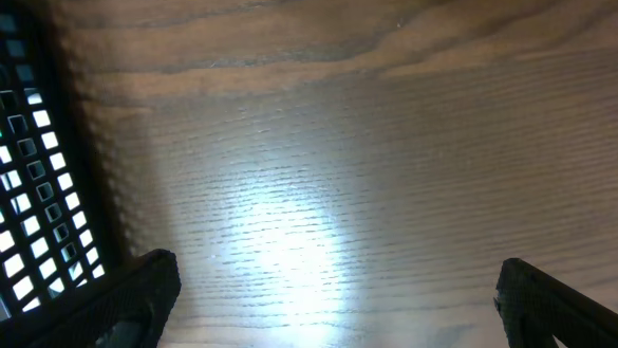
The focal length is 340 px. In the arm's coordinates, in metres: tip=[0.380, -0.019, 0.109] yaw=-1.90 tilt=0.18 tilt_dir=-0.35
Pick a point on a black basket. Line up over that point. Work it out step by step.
Black basket: pixel (59, 246)
Going straight down, the gripper lands at: (335, 163)
Offset right in the image ~ -0.149 m
Offset up in the image ~ -0.037 m
Image right, in the arm's axes = (cos(yaw), sin(yaw)) = (cos(-1.90), sin(-1.90)) = (-0.323, -0.946)
Image up, in the arm's axes = (-sin(yaw), cos(yaw)) = (0.946, -0.323)
Move = offset right * image right + offset up * image up = -0.149 * (-0.323, -0.946) + (-0.037) * (0.946, -0.323) = (0.013, 0.153) m
Goal = tip + move = (0.380, -0.019) + (0.013, 0.153) = (0.393, 0.134) m
Length of the move = sqrt(0.013**2 + 0.153**2) = 0.154 m
Lined up before the move (within 0.02 m)? 0.154 >= 0.02, so no
